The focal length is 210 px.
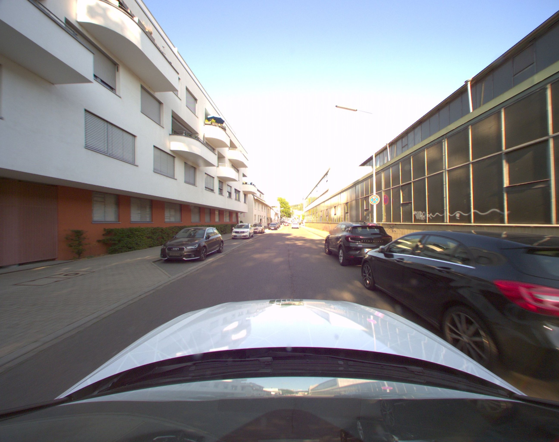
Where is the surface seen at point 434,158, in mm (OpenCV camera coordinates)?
(5930, -2372, 8213)

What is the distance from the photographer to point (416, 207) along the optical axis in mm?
9381

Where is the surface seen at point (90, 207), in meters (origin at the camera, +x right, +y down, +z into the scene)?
(-9.23, -0.60, 10.03)

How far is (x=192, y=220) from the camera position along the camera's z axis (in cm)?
2007

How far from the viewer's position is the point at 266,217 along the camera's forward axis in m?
56.5

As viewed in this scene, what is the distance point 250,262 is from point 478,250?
686 centimetres

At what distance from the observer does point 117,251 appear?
10.7m

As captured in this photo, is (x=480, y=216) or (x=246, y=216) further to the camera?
(x=246, y=216)

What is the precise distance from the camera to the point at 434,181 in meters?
8.21

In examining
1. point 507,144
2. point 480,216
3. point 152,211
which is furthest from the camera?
point 152,211

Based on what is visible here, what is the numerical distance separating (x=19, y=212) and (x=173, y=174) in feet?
25.5

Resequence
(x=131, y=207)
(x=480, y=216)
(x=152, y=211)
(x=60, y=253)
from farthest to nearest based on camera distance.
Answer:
(x=152, y=211), (x=131, y=207), (x=60, y=253), (x=480, y=216)

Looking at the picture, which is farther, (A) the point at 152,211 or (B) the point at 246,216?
(B) the point at 246,216

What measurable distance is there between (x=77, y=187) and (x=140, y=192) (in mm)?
2597

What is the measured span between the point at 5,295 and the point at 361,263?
8.28 m

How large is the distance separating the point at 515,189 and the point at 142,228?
15.8 metres

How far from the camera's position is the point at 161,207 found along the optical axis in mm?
15234

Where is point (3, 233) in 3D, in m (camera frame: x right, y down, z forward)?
(-9.48, 0.47, 7.08)

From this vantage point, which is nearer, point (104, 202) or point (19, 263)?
point (19, 263)

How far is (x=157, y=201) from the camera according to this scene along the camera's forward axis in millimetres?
14781

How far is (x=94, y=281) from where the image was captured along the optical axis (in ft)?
18.8

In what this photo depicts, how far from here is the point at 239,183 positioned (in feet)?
100

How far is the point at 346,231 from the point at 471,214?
379 cm
